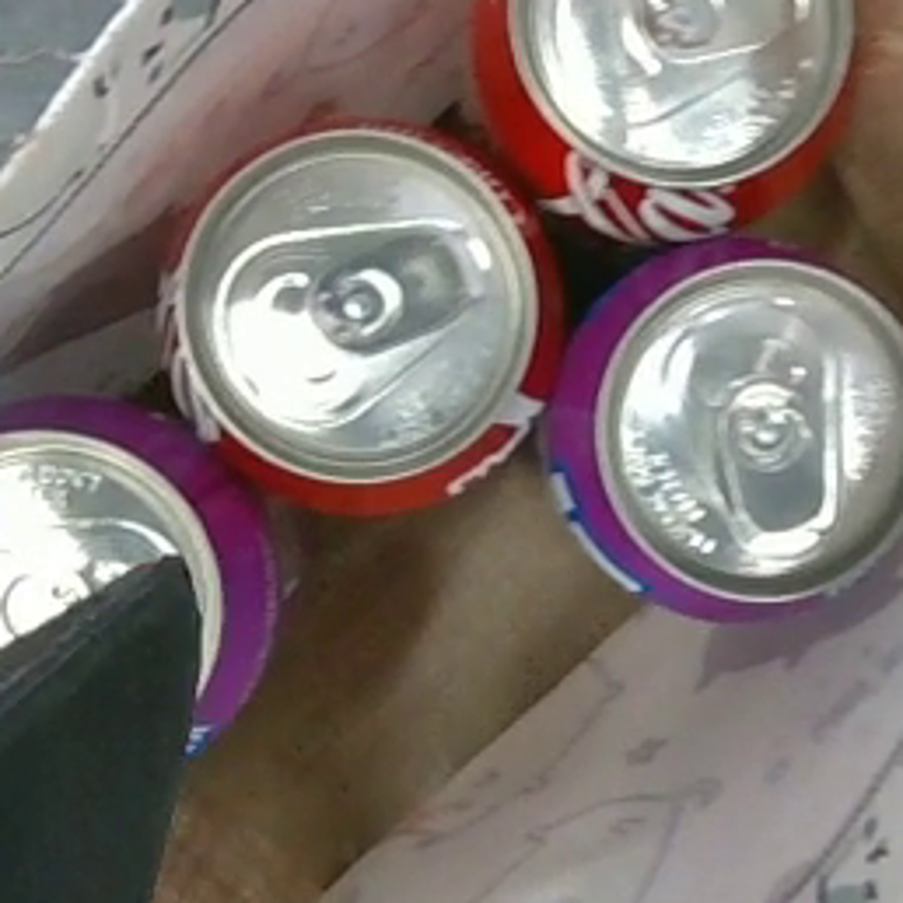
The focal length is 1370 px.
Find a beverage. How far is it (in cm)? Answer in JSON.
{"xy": [659, 57], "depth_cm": 21.3}
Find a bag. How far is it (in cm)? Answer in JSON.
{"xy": [495, 785], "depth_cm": 30.3}
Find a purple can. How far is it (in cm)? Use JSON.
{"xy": [54, 495], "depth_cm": 20.4}
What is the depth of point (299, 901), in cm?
29.8
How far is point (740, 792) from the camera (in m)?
0.239
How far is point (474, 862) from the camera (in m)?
0.273
